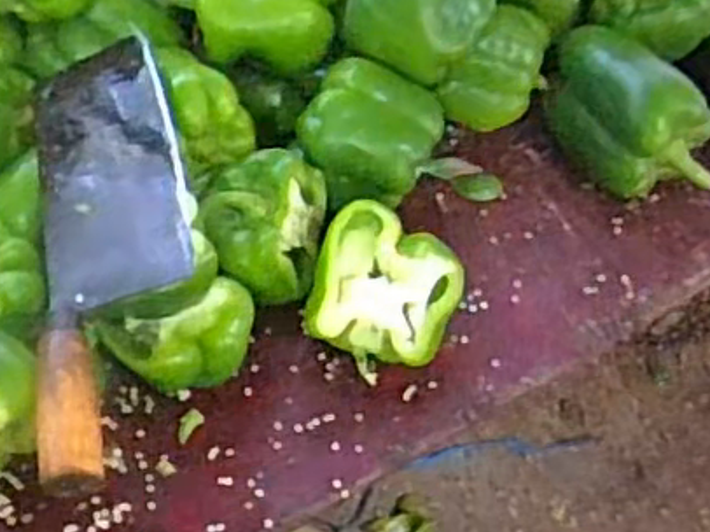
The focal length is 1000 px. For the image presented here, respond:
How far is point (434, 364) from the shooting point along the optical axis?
63.3 centimetres

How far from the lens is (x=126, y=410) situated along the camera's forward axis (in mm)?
594

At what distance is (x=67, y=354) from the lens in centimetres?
52.2

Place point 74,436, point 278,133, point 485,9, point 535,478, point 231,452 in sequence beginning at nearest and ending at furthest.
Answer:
point 74,436 → point 231,452 → point 485,9 → point 278,133 → point 535,478

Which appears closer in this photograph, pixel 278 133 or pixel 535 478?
pixel 278 133

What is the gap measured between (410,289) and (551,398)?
431mm

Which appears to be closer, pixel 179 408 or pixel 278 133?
pixel 179 408

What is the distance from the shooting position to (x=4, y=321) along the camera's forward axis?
0.539 metres

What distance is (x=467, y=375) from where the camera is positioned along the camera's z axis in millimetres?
625

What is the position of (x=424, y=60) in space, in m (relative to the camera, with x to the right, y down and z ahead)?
(0.044, -0.130, 0.655)

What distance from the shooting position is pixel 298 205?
1.998ft

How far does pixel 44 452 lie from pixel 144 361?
0.094m

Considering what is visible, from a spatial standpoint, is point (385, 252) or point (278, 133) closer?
point (385, 252)

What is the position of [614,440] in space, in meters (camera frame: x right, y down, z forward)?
(0.252, 0.170, 0.972)

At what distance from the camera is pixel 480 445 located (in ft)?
3.092

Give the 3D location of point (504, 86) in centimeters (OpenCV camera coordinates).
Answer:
(10.6, -12.6, 73.1)

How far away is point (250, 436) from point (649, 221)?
33.4cm

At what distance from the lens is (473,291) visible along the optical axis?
2.210 ft

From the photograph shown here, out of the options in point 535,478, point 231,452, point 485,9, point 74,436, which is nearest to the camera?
point 74,436

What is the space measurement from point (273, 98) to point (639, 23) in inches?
10.55

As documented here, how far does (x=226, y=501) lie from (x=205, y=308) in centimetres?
11.1

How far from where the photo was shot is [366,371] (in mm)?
598

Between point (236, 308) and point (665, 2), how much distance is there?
1.284 ft
